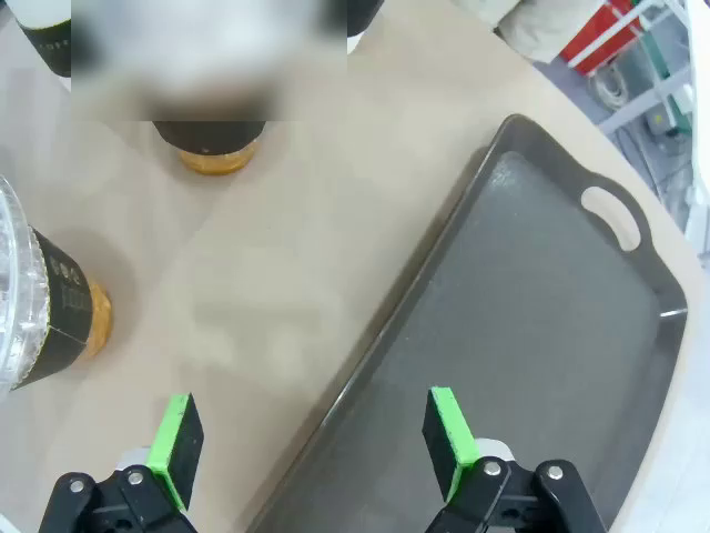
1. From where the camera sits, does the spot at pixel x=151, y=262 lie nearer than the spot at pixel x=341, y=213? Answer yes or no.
yes
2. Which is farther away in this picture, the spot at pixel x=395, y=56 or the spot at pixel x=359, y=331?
Farther: the spot at pixel x=395, y=56
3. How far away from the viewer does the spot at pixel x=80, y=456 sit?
I'd estimate 197 mm.
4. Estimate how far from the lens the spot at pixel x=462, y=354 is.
Estimated at 270 mm.
